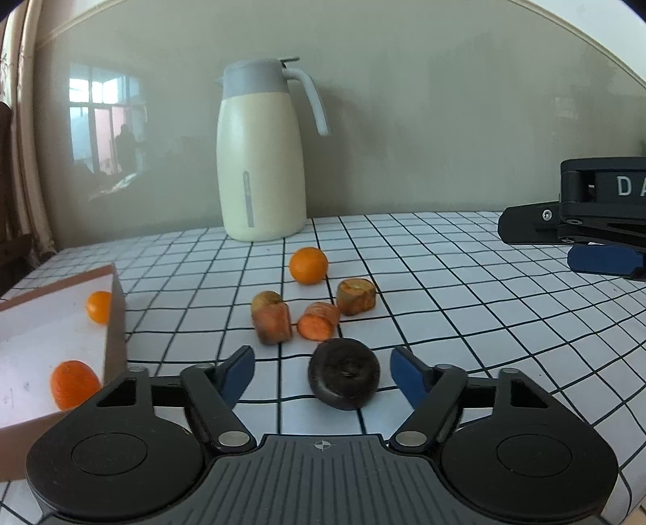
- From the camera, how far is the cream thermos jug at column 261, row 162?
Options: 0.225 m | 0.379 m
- 0.379 m
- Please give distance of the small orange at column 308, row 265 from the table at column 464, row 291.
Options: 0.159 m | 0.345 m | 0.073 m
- 0.159 m
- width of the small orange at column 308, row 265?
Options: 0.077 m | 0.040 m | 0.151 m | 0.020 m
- 0.040 m
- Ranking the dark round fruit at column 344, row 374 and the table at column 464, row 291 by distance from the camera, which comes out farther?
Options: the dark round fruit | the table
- the table
